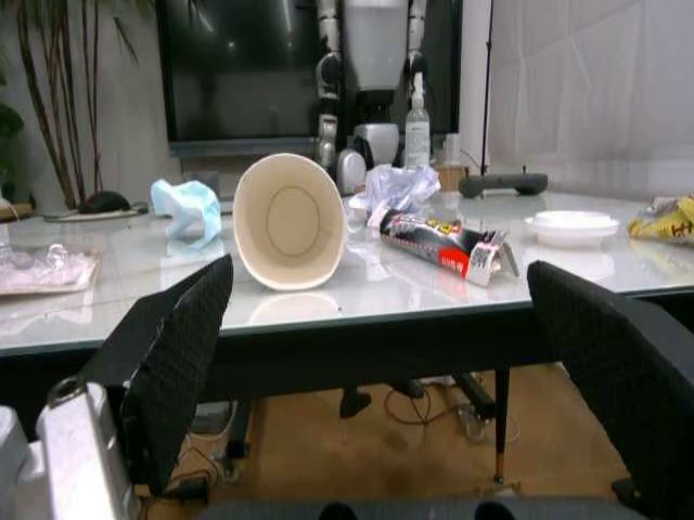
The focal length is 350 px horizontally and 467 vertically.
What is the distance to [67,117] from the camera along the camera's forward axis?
2108 mm

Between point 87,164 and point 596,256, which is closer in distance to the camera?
point 596,256

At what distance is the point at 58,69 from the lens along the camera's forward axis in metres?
2.067

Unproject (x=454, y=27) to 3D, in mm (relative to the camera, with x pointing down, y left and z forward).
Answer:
(-1232, -777, 2440)

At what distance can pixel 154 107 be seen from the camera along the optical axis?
2.404 metres

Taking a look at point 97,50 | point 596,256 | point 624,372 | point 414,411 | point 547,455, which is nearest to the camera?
point 624,372

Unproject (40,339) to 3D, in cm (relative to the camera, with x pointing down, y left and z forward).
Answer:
(3.7, 19.6, 22.6)

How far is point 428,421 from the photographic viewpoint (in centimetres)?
154.6

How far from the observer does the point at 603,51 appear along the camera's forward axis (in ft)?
4.465

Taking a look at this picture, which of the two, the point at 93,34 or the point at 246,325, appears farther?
the point at 93,34

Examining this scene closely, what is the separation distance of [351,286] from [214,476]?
124.7cm

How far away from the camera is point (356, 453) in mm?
1388

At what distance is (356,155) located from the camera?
1.076 meters

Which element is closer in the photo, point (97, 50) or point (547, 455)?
point (547, 455)

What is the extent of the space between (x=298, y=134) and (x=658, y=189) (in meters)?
1.906

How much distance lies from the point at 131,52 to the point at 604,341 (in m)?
2.819

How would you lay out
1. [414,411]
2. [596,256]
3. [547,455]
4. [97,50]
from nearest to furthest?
1. [596,256]
2. [547,455]
3. [414,411]
4. [97,50]

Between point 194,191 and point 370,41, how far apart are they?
0.771m

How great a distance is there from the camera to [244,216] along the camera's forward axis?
0.300 m

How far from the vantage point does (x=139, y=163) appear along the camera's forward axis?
2.454m

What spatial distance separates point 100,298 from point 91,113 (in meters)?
2.390

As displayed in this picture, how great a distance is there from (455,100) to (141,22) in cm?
216.1

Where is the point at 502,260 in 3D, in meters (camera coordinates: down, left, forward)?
(-0.002, -0.133, 0.294)
